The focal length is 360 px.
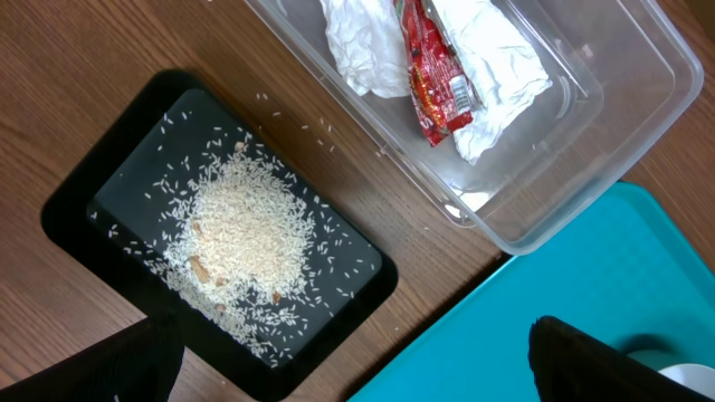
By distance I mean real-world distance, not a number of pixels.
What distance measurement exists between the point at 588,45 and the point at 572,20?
26 mm

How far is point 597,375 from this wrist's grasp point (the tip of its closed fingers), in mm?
54

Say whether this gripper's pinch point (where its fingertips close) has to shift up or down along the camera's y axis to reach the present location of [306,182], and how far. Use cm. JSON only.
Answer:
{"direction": "up", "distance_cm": 5.2}

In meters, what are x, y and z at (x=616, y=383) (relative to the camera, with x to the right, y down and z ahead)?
(0.047, 0.033, 0.065)

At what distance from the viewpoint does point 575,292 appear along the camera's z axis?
0.383m

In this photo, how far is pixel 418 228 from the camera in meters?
0.365

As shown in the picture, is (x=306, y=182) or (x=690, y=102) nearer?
(x=690, y=102)

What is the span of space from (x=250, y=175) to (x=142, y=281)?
0.481ft

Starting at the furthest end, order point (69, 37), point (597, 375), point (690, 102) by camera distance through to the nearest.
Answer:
point (69, 37) > point (690, 102) > point (597, 375)

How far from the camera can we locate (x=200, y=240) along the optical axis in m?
0.350

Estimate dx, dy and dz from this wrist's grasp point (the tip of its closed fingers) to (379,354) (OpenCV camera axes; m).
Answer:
(0.023, 0.128, 0.288)

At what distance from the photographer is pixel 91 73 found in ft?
1.068

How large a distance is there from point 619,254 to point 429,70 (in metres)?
0.280

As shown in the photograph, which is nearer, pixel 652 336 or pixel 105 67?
pixel 105 67

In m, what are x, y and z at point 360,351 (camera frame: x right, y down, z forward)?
(0.001, 0.157, 0.382)

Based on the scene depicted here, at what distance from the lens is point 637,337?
39.5 cm

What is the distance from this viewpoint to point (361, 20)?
306mm

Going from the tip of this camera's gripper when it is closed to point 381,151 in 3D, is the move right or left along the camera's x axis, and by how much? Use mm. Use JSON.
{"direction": "right", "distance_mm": 23}

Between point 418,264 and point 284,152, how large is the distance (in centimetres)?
17.3

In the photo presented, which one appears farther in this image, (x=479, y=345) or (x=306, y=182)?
(x=479, y=345)

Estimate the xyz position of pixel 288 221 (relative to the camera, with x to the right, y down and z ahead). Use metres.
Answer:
(-0.068, 0.019, 0.351)

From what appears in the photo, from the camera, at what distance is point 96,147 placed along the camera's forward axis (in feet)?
1.044

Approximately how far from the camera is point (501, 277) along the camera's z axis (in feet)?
1.231

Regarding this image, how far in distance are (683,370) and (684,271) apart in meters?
0.101

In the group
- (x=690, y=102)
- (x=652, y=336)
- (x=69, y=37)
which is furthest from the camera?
(x=652, y=336)

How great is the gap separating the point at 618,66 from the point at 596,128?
61mm

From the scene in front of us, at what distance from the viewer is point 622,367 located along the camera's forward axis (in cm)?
6.6
